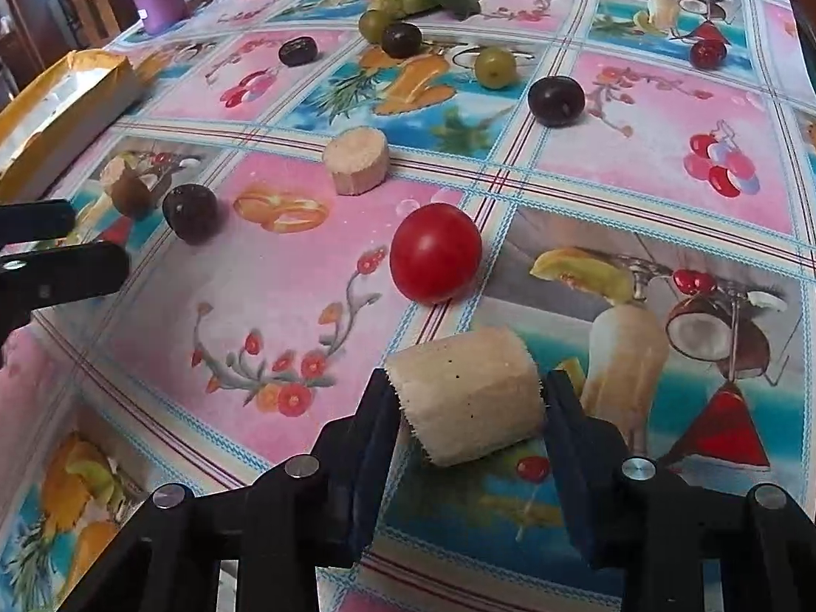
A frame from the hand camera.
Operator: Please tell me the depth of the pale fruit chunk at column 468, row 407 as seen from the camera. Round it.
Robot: The pale fruit chunk at column 468, row 407 sits about 10cm away.
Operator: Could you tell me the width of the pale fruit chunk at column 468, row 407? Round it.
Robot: Looks like 3cm.
